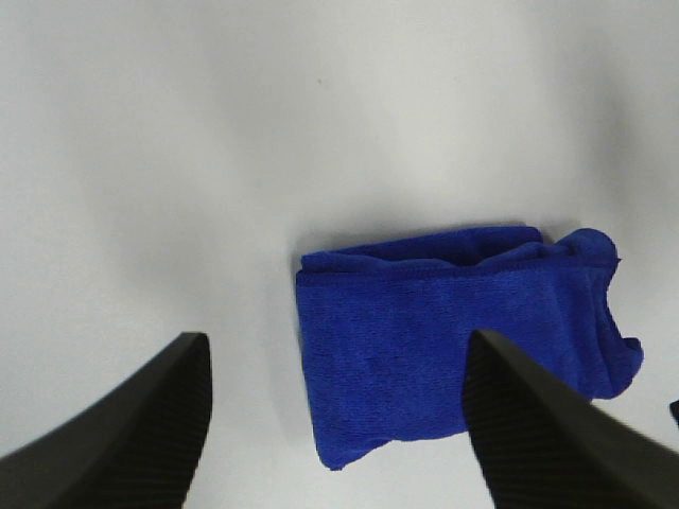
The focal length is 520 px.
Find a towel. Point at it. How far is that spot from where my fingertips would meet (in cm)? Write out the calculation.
Where the fingertips would meet: at (337, 368), depth ≈ 12.1 cm
Towel: at (456, 344), depth ≈ 26.4 cm
Forward = object depth - fingertip depth = 26.4 - 12.1 = 14.3 cm
Right of the fingertips ≈ 6.0 cm
Down from the fingertips ≈ 2.5 cm
Distance = √(forward² + right² + down²) = √(14.3² + 6.0² + 2.5²) = 15.7 cm
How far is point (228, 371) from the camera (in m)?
0.286
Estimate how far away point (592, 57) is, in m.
0.336
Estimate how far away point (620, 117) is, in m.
0.342
